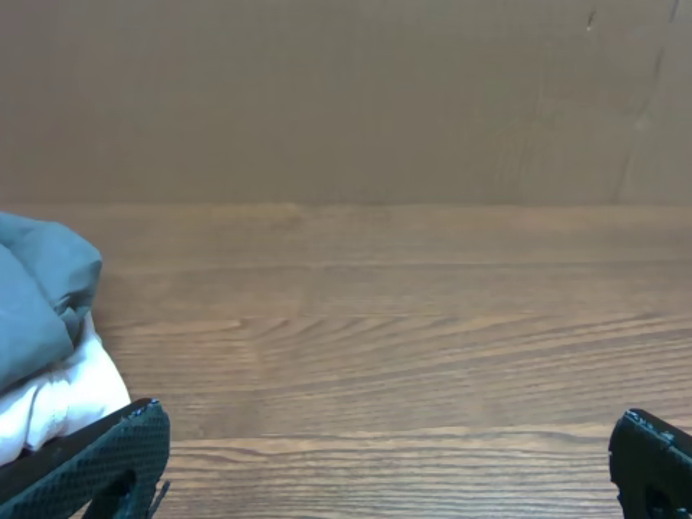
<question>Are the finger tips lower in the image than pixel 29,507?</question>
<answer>no</answer>
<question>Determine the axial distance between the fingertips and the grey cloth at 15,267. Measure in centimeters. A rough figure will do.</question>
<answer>19 centimeters</answer>
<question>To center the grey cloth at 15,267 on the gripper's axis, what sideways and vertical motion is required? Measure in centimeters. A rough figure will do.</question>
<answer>23 centimeters left, then 6 centimeters down</answer>
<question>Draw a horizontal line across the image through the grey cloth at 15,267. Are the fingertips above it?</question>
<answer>no</answer>
